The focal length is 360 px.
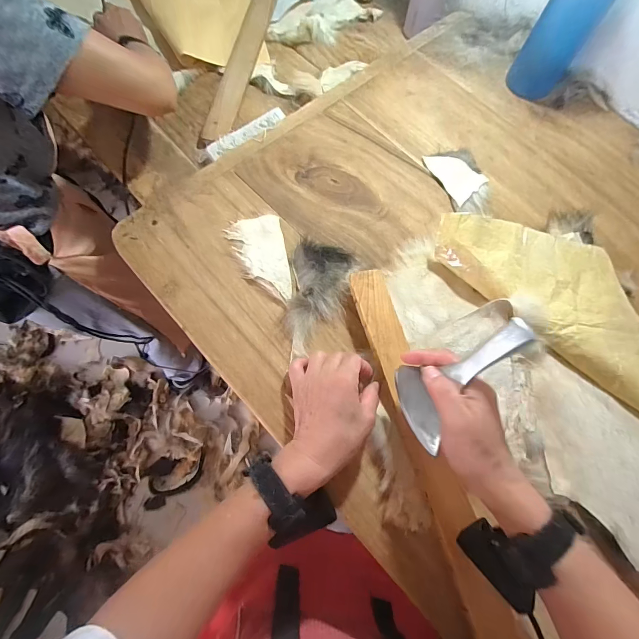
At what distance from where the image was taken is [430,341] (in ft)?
1.442

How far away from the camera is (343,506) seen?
0.385 m

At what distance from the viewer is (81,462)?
4.049 ft

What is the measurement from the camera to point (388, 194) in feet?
1.746

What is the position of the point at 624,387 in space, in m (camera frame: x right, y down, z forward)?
(0.361, 0.080, 0.427)

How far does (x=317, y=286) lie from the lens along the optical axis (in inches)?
17.83

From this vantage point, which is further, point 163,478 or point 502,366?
point 163,478

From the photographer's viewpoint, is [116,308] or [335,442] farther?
[116,308]

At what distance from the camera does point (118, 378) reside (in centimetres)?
139.2

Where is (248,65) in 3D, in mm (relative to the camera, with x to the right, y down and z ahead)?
(-130, -463, 657)

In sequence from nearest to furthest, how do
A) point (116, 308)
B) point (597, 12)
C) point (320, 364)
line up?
1. point (320, 364)
2. point (597, 12)
3. point (116, 308)

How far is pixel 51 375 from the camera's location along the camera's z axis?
138.4 centimetres

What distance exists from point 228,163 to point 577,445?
0.587 metres

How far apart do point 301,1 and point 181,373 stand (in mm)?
1106

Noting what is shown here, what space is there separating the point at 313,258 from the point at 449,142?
12.37 inches

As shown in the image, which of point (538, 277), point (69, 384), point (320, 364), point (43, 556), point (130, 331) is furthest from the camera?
point (69, 384)

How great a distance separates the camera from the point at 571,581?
0.260 metres

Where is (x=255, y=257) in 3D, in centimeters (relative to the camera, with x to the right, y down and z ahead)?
(-8.6, -8.2, 48.1)

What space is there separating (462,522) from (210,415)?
3.757ft

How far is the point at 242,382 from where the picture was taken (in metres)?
0.428

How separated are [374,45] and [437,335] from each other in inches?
24.44

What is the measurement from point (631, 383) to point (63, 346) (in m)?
1.750

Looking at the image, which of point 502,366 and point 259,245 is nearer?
point 502,366
